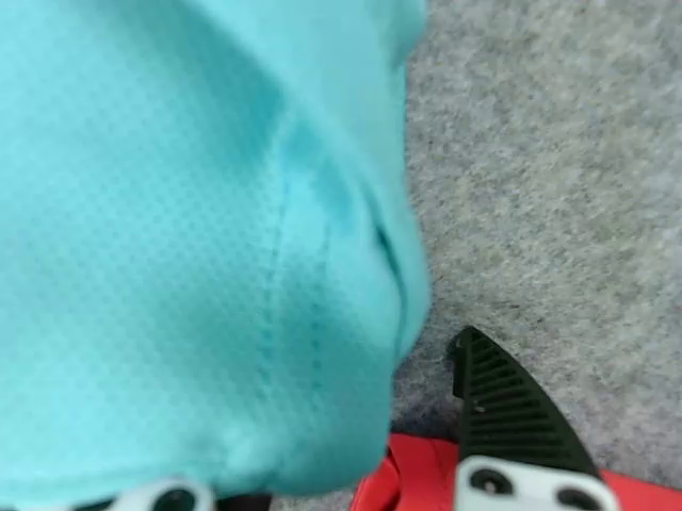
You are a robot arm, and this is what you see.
(1) Let me know the depth of pixel (x=491, y=20).
[A] 11.5in [B] 6.7in [C] 2.2in [D] 3.8in
Solution: D
(2) Let me know the depth of pixel (x=500, y=215).
[A] 1.1in [B] 0.6in [C] 4.3in [D] 2.2in
Solution: C
(3) Let me know the depth of pixel (x=648, y=376).
[A] 8.0in [B] 3.0in [C] 1.8in [D] 4.9in
Solution: D
